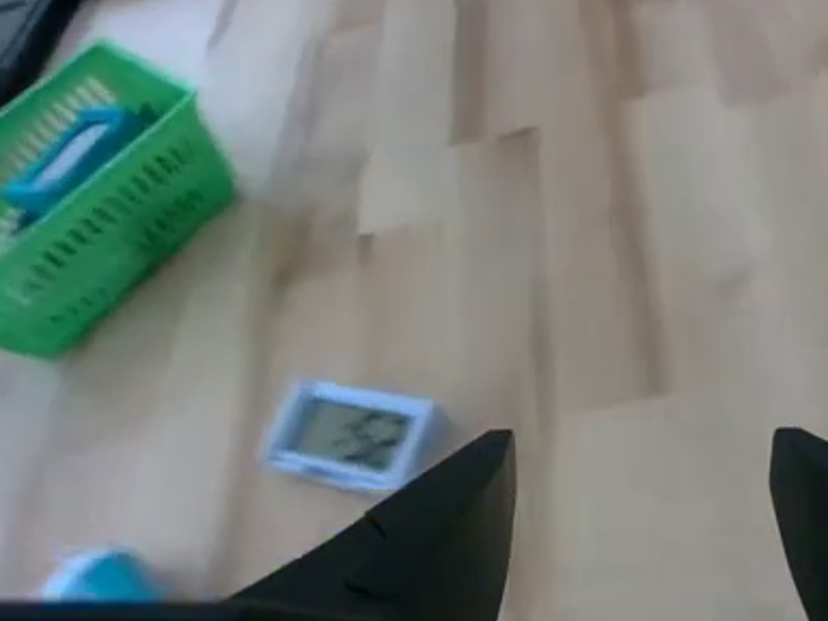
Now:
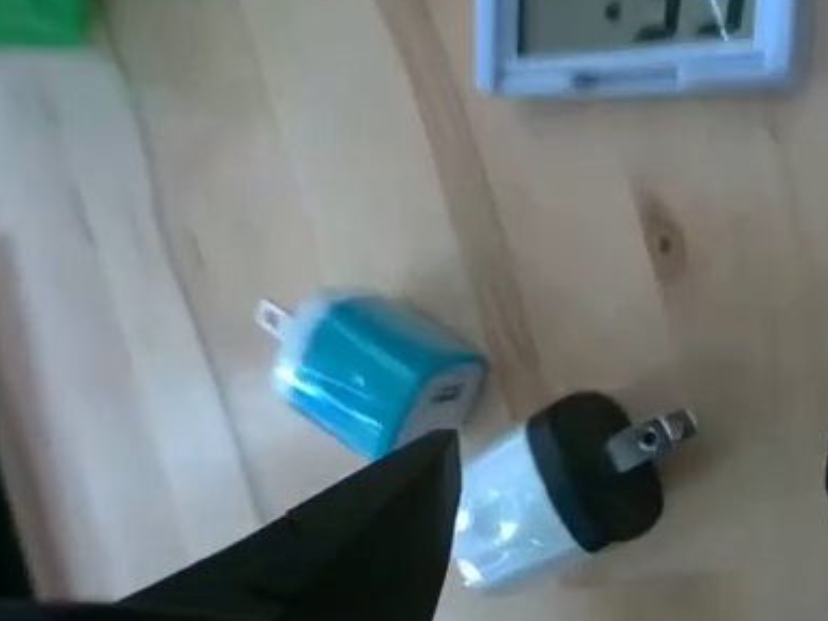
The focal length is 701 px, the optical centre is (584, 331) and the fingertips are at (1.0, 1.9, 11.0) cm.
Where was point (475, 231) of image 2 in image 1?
[227, 531]
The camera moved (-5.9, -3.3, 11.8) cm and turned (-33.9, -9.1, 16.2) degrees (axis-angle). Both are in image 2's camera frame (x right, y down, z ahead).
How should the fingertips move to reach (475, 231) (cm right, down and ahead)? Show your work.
In image 1: (227, 531)
Lens distortion: small
Corrected for the turn = (227, 531) rotated by (33.9, 9.1, -16.2) degrees = (371, 181)
Parallax in x = 371 - 475 = -104 px
Pixels from centre = 371 - 584 = -213 px
Depth = (focal length * move right - pixels from centre * move ahead) / parallax = (701 * (-5.9) - (-213) * 11.8) / (-104) = (-4135.9 - (-2513.4)) / (-104) = -1622.5 / (-104) = 15.6 cm
Right of the camera = (x - centre x) * depth / focal length = (475 - 584) * 15.6 / 701 = -2.4 cm
Down from the camera = (y - centre y) * depth / focal length = (231 - 331) * 15.6 / 701 = -2.2 cm
From the fingertips = (right, down, depth) - fingertips = (-2.4, -2.2, 15.6) - (1.0, 1.9, 11.0) = (-3.4, -4.1, 4.6) cm
Would the fingertips close on that exact spot? no
